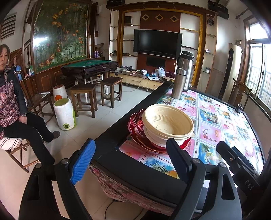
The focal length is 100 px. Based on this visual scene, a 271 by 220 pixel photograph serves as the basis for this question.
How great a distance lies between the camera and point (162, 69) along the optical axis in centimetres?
237.6

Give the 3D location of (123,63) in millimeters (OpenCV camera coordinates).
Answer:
(-189, -1468, 2941)

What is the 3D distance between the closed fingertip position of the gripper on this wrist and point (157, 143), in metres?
0.14

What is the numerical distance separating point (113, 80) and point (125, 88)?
2.897 ft

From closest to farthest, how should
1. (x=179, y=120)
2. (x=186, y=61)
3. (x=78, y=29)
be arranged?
(x=179, y=120) → (x=186, y=61) → (x=78, y=29)

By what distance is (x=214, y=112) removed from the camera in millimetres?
486

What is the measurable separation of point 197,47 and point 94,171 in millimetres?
2765

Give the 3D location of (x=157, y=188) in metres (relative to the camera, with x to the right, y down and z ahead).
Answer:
(0.062, 0.178, 0.183)

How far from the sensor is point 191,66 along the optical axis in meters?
0.62

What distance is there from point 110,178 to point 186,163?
0.21 metres

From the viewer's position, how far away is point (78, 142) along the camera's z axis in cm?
113.9

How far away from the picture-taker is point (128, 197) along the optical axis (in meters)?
0.21

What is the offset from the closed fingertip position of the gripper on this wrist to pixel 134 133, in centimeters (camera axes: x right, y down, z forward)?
(1.2, 2.8, 16.1)

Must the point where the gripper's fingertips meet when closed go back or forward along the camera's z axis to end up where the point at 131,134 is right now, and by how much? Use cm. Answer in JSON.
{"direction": "forward", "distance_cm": 14.5}

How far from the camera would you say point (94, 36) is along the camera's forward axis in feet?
8.60

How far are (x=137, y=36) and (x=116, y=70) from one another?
120.4 cm

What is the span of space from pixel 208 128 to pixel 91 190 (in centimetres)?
100.9

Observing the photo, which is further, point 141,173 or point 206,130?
point 206,130

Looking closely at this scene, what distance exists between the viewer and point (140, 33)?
210.4cm

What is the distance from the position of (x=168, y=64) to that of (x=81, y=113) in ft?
7.42

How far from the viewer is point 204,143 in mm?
296

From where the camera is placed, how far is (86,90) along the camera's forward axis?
1359mm

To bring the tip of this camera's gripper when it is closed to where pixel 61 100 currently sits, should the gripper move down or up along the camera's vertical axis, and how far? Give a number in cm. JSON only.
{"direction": "up", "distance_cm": 18.0}

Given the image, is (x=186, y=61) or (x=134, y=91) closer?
(x=186, y=61)

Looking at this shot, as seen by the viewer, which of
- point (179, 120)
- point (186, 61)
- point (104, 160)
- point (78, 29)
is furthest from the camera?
point (78, 29)

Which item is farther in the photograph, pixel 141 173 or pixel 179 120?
pixel 179 120

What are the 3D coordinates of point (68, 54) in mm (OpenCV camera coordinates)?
(-1724, -1596, 2239)
